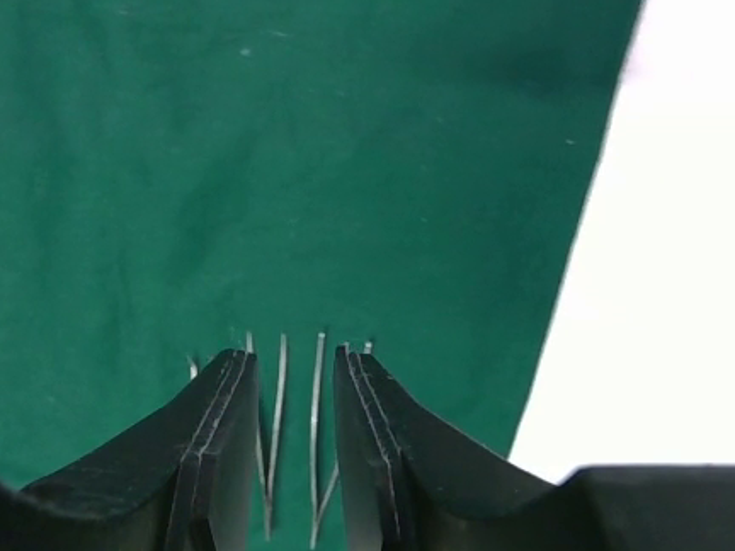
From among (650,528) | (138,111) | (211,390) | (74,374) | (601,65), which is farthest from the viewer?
(74,374)

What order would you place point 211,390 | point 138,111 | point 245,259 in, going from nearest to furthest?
point 211,390, point 138,111, point 245,259

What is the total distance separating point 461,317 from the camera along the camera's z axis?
0.908 feet

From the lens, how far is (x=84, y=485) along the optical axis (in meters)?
0.071

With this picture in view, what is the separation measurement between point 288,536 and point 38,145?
0.234 m

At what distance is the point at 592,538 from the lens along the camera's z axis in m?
0.033

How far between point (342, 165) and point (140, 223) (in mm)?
90

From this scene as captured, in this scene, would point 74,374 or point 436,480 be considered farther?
point 74,374

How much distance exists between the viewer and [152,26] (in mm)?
229

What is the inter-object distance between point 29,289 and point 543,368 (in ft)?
0.759

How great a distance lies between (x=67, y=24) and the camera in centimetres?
23.2

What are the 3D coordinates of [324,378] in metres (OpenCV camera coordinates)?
(-0.020, 0.046, 0.300)

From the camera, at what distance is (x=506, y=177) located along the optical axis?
24.6 cm

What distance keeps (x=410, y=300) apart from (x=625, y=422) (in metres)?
0.108

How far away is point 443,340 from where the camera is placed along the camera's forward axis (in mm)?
283

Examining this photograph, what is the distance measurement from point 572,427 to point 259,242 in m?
0.158

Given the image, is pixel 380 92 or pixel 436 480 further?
pixel 380 92

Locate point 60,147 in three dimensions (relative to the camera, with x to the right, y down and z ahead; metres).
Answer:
(-0.123, -0.052, 0.257)

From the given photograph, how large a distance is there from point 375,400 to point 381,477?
29 mm

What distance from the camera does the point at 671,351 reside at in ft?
0.910

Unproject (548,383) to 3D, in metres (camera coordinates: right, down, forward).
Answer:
(0.075, 0.045, 0.291)

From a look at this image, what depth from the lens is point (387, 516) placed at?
7.2 centimetres
